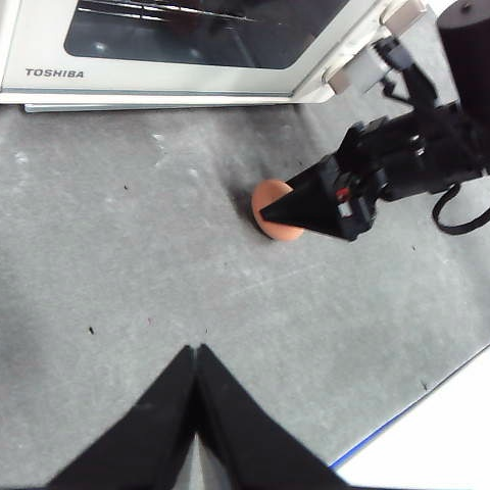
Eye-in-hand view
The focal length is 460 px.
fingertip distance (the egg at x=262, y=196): 30.5 cm
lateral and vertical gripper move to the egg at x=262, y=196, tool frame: right by 5.8 cm, then down by 3.2 cm
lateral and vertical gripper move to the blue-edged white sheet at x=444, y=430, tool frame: right by 22.3 cm, then down by 23.3 cm
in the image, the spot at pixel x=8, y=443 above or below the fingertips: below
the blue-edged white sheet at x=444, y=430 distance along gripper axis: 23.1 cm
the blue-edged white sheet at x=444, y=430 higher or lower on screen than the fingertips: lower
